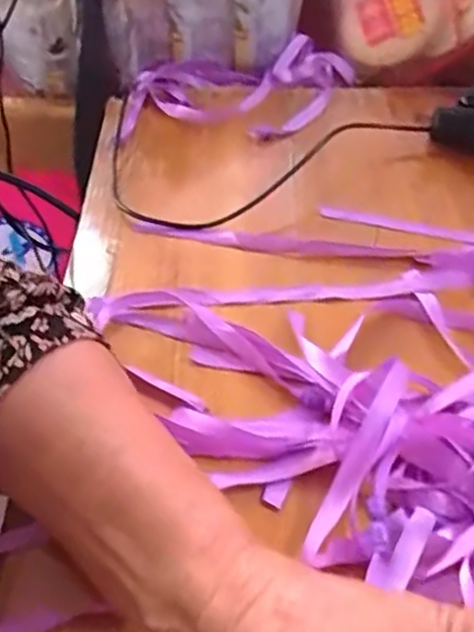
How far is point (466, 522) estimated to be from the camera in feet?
0.96

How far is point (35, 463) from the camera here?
0.26 metres

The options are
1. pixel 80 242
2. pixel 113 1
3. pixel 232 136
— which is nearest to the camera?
pixel 80 242

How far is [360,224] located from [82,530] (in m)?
0.27

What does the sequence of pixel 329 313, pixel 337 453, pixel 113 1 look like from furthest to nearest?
pixel 113 1 > pixel 329 313 > pixel 337 453

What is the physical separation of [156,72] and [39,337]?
14.09 inches

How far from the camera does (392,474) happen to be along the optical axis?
1.015ft

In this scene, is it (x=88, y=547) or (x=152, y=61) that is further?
(x=152, y=61)

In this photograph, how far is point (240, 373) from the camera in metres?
0.35

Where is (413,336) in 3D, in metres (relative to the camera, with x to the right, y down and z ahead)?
(0.099, 0.011, 0.379)

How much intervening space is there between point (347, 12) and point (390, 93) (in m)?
0.08

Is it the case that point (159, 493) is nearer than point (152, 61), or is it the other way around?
point (159, 493)

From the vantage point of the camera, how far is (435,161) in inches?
19.37

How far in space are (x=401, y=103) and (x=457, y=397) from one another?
0.966ft

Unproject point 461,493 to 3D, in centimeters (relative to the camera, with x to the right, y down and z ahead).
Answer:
(9.8, 7.7, 30.1)

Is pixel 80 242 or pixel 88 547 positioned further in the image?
pixel 80 242

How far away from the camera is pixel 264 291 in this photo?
0.39m

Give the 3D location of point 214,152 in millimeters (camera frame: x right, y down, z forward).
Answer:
(-16, -121, 490)

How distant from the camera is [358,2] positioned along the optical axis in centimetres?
54.5

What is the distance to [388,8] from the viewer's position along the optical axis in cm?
54.2

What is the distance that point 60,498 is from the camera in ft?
0.84

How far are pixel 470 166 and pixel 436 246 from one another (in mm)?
101

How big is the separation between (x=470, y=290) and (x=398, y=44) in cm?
26.7
